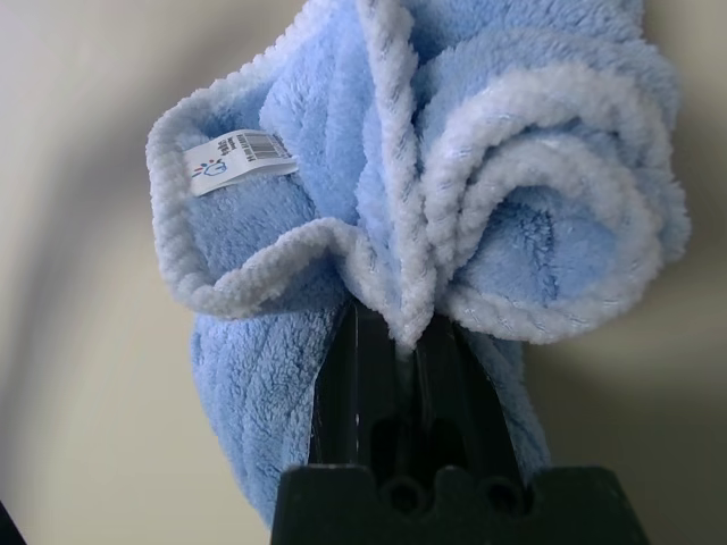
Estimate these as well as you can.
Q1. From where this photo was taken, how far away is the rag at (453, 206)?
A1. About 90 mm from the camera.

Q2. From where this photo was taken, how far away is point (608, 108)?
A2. About 78 mm from the camera.

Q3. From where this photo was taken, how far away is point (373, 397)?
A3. About 84 mm from the camera.

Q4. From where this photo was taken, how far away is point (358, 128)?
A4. About 102 mm from the camera.

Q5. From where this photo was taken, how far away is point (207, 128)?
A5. About 123 mm from the camera.

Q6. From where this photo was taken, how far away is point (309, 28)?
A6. About 109 mm from the camera.

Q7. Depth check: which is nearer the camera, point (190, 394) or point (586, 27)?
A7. Point (586, 27) is closer to the camera.

